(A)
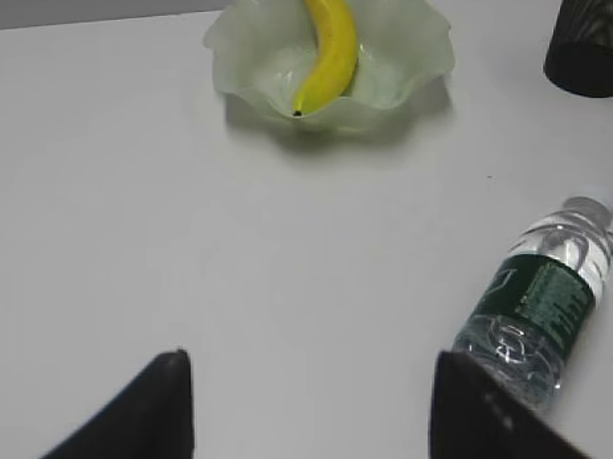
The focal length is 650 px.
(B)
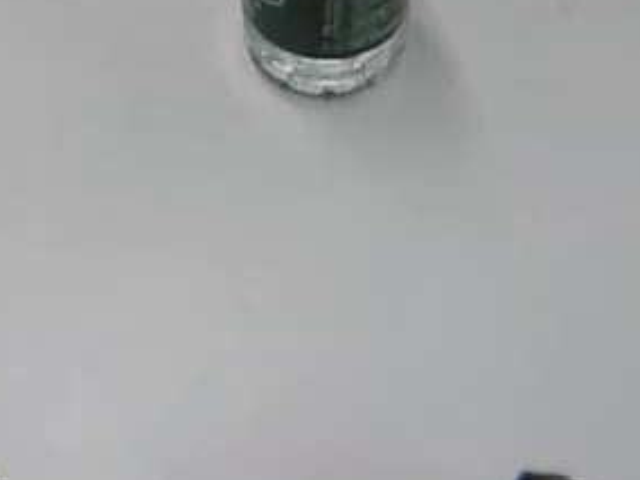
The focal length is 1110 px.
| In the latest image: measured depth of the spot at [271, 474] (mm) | 338 |
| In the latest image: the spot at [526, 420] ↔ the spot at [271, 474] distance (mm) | 81 |
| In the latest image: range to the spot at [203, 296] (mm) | 365 |
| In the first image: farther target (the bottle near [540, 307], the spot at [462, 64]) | spot at [462, 64] |
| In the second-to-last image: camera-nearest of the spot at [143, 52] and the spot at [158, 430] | spot at [158, 430] |
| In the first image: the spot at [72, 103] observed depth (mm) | 588 |
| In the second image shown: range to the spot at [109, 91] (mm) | 401 |
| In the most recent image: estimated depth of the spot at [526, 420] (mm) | 351 |
